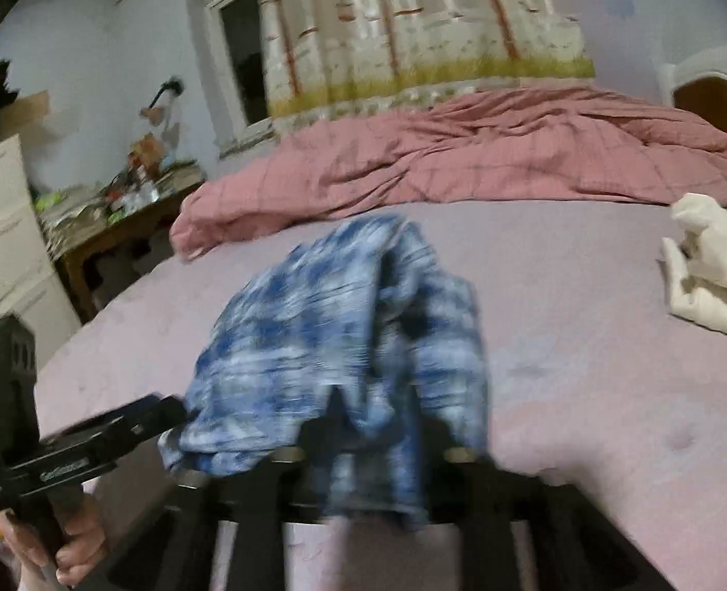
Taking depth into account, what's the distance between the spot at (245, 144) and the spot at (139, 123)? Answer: About 88 cm apart.
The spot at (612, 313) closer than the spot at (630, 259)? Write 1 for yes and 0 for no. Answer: 1
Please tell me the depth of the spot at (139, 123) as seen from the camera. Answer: The camera is 140 cm from the spot at (139, 123).
